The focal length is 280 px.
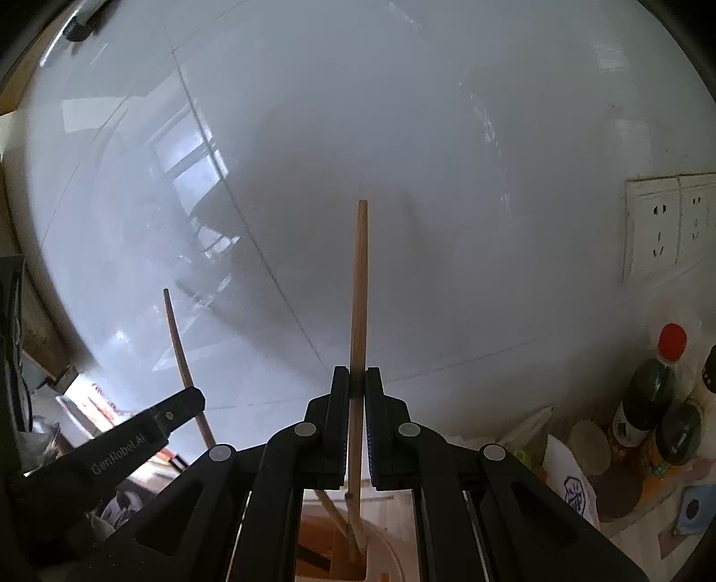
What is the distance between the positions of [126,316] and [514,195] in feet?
1.130

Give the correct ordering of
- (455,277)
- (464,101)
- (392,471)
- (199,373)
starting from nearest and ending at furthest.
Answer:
(392,471) → (464,101) → (455,277) → (199,373)

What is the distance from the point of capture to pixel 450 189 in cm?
14.3

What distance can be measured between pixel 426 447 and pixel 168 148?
22.2 cm

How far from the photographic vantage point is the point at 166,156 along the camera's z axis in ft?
0.451

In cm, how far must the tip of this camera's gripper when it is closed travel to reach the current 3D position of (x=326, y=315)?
7.0

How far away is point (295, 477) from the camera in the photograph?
61 millimetres

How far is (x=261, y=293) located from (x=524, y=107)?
0.212 m

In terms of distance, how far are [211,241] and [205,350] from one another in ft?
0.337

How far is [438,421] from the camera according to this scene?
0.776 ft

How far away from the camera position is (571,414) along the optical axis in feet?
0.753

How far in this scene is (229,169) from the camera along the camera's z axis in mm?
144

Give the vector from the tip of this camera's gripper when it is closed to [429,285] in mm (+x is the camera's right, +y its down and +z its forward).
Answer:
(44, -48, 43)

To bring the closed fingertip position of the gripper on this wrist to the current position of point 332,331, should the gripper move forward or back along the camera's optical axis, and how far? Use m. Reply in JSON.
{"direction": "forward", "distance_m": 0.066}

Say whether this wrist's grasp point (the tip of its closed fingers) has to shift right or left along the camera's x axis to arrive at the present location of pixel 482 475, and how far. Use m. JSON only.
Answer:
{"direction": "right", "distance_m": 0.034}

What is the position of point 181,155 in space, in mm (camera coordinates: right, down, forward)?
(-119, -99, 138)

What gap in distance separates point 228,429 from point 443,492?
296 millimetres

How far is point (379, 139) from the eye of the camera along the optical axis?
0.133 metres

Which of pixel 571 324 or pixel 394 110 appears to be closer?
pixel 394 110

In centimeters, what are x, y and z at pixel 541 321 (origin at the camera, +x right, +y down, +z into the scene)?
(14.1, 1.5, 18.0)

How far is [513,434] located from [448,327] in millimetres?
168

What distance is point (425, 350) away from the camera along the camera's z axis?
0.645 ft

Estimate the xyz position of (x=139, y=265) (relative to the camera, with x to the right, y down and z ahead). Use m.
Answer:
(-0.185, -0.032, 0.177)

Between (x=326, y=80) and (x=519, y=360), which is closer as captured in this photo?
(x=326, y=80)

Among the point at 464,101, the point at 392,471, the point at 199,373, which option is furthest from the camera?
the point at 199,373

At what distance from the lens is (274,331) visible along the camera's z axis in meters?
0.199

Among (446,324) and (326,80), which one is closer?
(326,80)
